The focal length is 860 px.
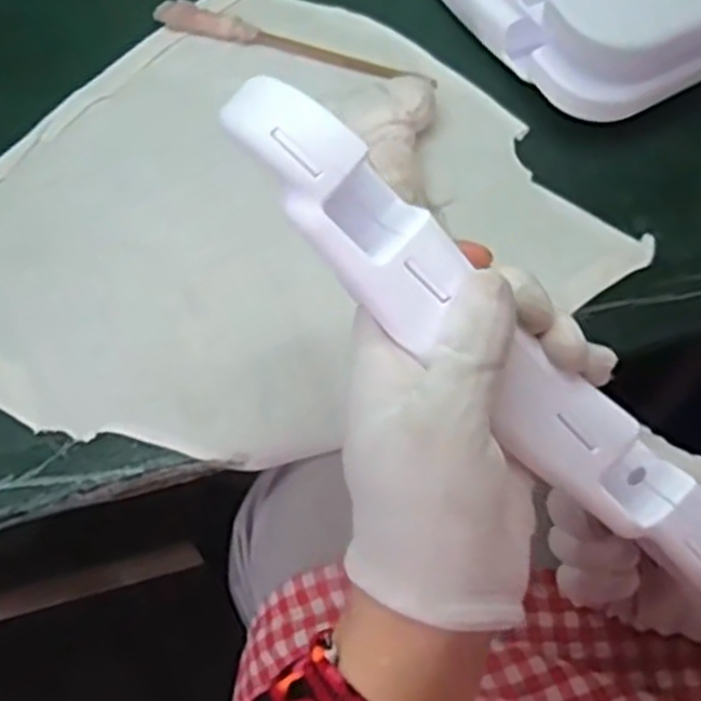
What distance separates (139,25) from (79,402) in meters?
0.289

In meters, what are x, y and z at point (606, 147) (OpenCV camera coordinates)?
(0.165, -0.131, 0.555)

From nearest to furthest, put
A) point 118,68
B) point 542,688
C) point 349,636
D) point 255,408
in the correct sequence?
point 349,636 < point 542,688 < point 255,408 < point 118,68

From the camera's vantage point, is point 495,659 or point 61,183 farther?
point 61,183

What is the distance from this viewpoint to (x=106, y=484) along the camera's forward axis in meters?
0.474

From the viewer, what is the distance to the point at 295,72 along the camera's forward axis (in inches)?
22.39

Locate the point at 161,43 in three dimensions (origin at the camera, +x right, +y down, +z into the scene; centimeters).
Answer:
(-13.4, -21.8, 59.6)

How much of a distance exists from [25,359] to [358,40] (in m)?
0.307

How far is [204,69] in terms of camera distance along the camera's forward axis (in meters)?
0.585

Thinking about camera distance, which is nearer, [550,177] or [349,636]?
[349,636]

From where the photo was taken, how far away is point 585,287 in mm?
506

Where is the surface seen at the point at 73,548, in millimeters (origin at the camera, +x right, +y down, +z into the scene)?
(-367, 261, 1152)

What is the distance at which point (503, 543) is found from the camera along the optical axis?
0.928ft

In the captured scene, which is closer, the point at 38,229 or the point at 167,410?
the point at 167,410

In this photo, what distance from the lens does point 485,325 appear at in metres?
0.275

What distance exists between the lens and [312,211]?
27.7cm

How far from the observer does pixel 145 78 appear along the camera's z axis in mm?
584

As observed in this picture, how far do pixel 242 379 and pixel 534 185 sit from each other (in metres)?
0.219

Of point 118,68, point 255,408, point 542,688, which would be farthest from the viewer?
point 118,68

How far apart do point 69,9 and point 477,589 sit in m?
0.523

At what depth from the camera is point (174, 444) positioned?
0.478 meters

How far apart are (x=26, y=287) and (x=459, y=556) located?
357 mm

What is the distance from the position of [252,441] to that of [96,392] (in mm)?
95
